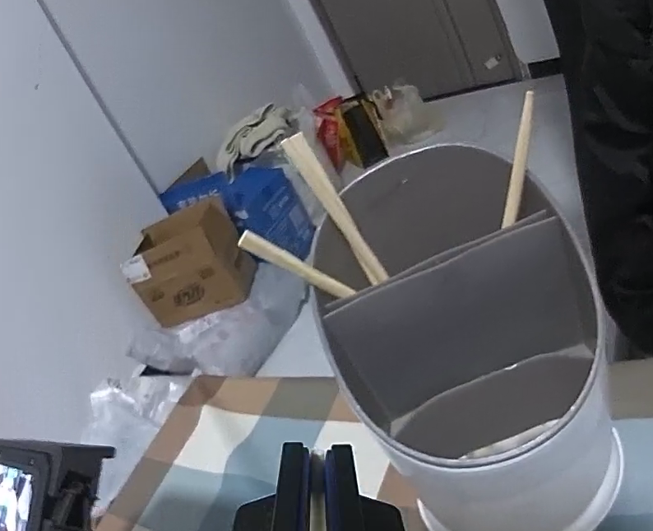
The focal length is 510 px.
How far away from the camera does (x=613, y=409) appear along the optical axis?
26.0cm

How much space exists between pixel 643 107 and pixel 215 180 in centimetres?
117.4

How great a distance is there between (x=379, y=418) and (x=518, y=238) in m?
0.096

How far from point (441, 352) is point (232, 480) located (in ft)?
0.685

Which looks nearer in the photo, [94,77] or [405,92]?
[94,77]

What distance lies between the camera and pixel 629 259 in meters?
0.383

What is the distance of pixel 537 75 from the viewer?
7.045 ft

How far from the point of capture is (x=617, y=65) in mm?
284

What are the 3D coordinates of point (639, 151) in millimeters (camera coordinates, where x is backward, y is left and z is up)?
(-315, -227, 90)

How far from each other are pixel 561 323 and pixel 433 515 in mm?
116

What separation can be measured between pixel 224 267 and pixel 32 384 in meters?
0.530

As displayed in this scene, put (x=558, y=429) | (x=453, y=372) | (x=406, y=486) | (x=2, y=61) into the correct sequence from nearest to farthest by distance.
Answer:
(x=558, y=429), (x=453, y=372), (x=406, y=486), (x=2, y=61)

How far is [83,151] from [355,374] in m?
1.246

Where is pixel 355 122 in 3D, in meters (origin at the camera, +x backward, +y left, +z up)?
(-1.904, -0.112, 0.553)

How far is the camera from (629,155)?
325 mm

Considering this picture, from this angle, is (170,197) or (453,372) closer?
(453,372)

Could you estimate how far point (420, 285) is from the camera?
20.7 cm

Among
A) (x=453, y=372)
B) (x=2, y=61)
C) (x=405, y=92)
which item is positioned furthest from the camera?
(x=405, y=92)

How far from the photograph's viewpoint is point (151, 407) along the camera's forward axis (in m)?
1.089

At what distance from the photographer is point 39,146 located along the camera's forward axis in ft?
3.592

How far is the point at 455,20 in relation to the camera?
2.155m

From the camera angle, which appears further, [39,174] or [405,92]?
[405,92]

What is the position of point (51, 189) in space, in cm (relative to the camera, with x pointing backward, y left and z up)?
(-111.6, 67.4, 20.4)
